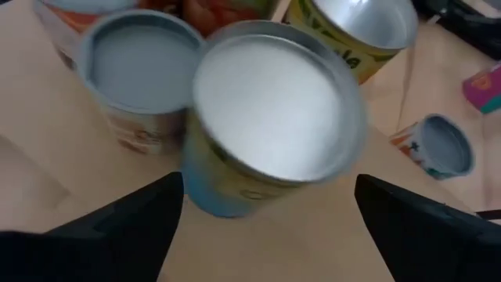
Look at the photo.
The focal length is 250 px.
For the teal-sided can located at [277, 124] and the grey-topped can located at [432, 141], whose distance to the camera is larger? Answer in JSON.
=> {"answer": "grey-topped can"}
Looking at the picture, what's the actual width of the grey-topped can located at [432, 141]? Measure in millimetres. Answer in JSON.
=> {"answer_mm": 67}
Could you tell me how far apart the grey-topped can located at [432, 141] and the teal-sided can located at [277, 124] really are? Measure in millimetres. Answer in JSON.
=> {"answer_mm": 231}
